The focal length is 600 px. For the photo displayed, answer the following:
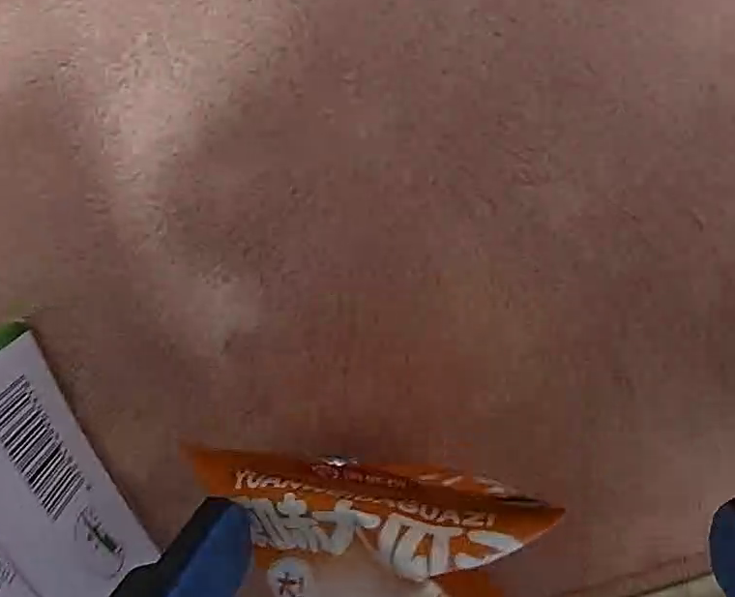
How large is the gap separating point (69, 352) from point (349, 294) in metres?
0.065

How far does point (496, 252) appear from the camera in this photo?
98 mm

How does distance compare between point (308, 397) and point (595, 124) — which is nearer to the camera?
point (595, 124)

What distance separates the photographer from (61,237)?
0.356ft

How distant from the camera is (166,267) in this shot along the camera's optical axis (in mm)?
108

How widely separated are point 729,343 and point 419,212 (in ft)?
0.210

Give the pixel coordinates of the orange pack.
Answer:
(396, 594)

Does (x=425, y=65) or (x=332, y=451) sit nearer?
(x=425, y=65)

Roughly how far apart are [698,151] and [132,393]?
119 millimetres

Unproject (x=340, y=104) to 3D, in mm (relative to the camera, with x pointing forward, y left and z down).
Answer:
(93, 5, -31)

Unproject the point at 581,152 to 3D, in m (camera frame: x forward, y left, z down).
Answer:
(0.090, -0.034, -0.024)

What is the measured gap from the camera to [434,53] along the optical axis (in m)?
0.088

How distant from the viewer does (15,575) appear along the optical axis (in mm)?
100

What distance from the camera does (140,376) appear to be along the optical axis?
11.8 centimetres

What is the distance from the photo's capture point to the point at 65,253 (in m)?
0.110

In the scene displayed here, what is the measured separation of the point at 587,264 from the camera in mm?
97

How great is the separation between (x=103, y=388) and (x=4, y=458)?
2.8 centimetres
